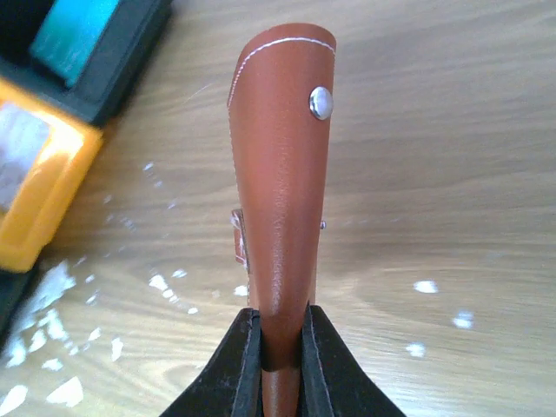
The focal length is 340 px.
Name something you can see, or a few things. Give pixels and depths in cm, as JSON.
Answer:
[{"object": "card holder", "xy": [282, 155], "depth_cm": 7.0}]

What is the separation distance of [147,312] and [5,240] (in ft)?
0.38

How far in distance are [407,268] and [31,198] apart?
0.25 metres

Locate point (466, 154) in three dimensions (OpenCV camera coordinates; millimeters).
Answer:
(95, -28, 171)

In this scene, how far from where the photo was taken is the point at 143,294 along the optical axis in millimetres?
240

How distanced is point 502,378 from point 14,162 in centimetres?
38.1

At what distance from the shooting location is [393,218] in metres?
0.18

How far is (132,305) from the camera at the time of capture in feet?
0.80

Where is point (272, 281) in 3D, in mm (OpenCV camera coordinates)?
(-1, 15, 73)

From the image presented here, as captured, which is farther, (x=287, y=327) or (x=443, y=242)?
(x=443, y=242)

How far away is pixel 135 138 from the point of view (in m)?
0.26

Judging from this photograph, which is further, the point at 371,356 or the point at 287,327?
the point at 371,356

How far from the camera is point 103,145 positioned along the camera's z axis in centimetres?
27.8

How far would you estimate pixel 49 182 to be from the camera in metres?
0.24

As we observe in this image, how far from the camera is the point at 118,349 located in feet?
0.79

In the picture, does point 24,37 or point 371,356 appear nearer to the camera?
point 371,356

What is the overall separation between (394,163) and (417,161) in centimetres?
1.2

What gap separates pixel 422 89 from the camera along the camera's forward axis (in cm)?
18.4
